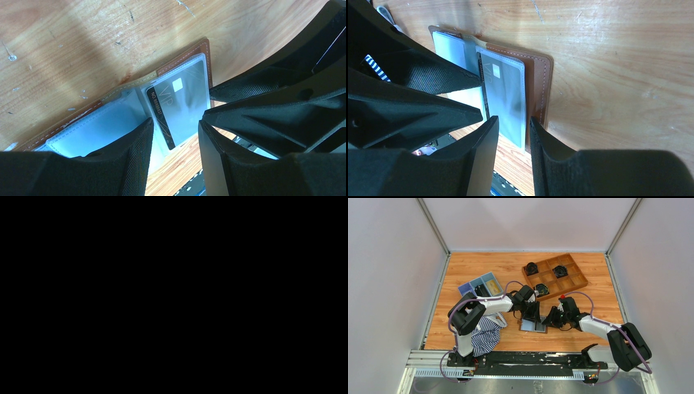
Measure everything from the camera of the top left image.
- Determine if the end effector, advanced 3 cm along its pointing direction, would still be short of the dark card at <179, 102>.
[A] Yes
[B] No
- [B]
